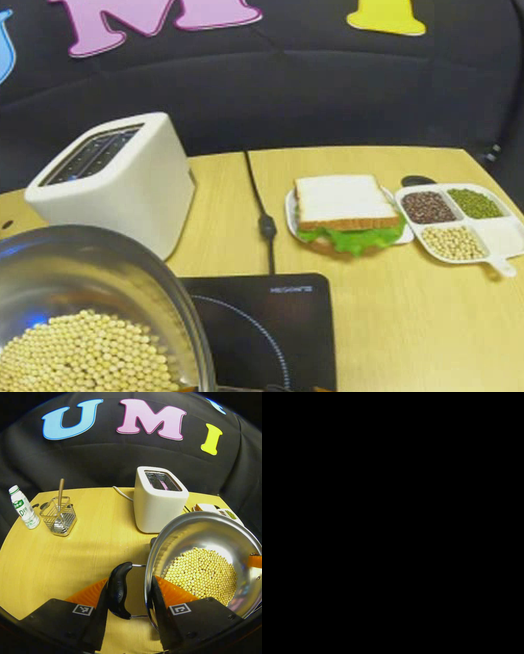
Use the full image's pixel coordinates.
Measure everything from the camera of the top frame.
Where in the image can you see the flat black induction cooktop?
(267,324)

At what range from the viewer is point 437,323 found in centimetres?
22.6

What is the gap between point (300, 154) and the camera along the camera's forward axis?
493 millimetres

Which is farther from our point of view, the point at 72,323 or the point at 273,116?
the point at 273,116

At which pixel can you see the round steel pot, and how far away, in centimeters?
(53, 356), 16.1 centimeters

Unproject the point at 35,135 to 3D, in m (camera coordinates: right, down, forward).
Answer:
(-0.549, -0.234, 0.618)

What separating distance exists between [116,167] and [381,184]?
1.087ft

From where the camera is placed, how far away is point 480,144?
2.033 feet

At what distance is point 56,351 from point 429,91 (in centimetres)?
75.2

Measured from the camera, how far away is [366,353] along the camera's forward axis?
21.2 cm

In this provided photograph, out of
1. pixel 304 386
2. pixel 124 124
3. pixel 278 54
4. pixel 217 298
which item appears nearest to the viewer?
pixel 304 386

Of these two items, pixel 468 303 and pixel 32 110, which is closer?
pixel 468 303

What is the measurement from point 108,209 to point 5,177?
74.2 cm

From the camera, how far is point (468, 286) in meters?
0.257

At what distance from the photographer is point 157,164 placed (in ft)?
1.017

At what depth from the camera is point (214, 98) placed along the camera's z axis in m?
0.595

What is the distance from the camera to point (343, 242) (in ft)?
0.961

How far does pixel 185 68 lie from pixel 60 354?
22.43 inches

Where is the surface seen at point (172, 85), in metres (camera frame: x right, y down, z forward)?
(-0.169, -0.268, 0.573)
